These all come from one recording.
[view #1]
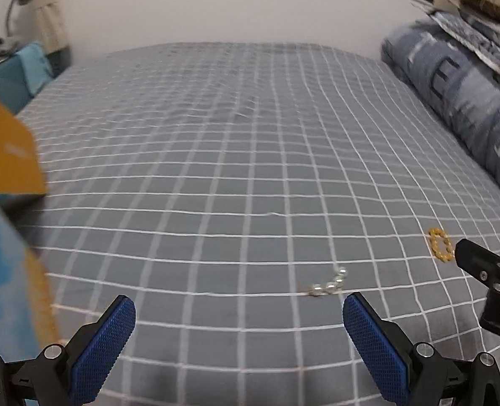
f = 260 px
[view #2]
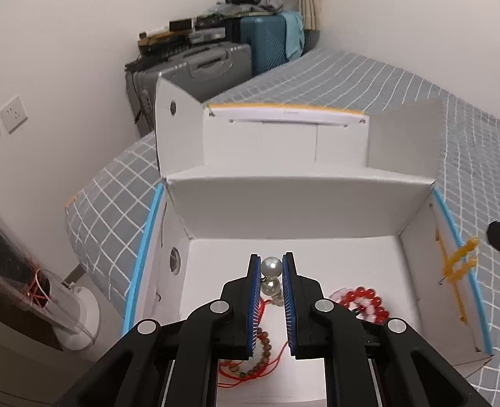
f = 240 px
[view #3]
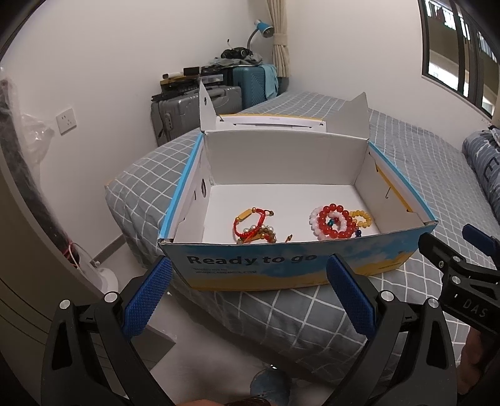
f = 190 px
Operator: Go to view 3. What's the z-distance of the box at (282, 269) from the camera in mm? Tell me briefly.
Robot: Approximately 190 millimeters.
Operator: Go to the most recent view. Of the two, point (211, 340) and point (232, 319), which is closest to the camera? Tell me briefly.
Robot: Closer: point (232, 319)
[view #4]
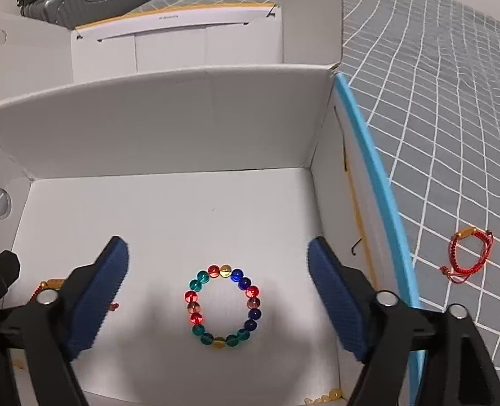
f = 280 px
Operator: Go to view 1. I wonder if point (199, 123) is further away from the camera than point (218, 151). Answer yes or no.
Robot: yes
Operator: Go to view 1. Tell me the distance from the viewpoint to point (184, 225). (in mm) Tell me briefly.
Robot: The camera is 299 millimeters from point (184, 225).
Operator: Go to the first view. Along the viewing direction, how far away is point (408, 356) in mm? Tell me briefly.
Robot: 60 millimeters from the camera.
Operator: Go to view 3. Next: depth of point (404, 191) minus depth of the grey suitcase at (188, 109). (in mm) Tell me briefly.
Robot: Something like -490 millimeters.
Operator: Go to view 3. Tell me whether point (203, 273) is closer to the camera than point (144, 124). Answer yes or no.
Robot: yes
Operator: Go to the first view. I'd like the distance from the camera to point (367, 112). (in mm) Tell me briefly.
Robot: The camera is 615 millimeters from point (367, 112).
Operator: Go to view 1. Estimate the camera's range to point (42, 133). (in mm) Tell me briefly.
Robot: 515 millimeters.
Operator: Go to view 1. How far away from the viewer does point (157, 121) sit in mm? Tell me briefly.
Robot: Somewhere near 524 millimeters.
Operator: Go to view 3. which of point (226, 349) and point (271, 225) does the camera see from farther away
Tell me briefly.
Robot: Point (226, 349), I'd say.
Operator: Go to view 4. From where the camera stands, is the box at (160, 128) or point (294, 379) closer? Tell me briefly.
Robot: Point (294, 379) is the nearer one.
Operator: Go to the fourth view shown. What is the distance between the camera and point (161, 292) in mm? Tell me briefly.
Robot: About 216 millimeters from the camera.
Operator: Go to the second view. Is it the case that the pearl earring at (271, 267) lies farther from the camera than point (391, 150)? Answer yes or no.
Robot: no
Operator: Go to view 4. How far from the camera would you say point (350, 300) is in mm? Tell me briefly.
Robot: Approximately 79 millimeters.
